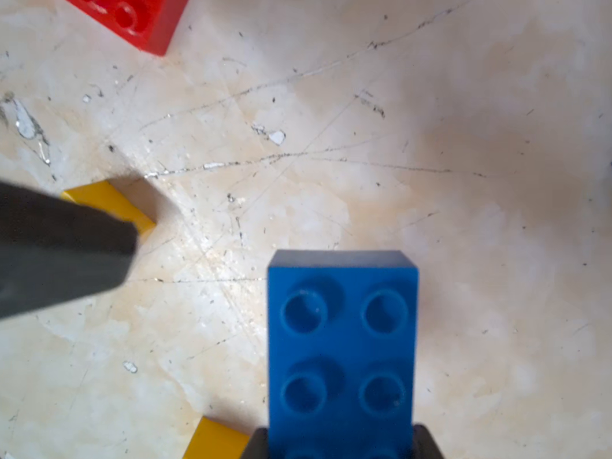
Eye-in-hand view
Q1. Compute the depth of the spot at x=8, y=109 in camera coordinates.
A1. 0.189 metres

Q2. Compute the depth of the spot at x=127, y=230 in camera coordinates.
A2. 0.058 metres

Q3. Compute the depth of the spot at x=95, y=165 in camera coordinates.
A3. 0.191 metres

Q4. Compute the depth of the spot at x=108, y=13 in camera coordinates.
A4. 0.155 metres

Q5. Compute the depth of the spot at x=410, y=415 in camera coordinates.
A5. 0.081 metres

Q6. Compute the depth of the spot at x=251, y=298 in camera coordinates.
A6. 0.201 metres

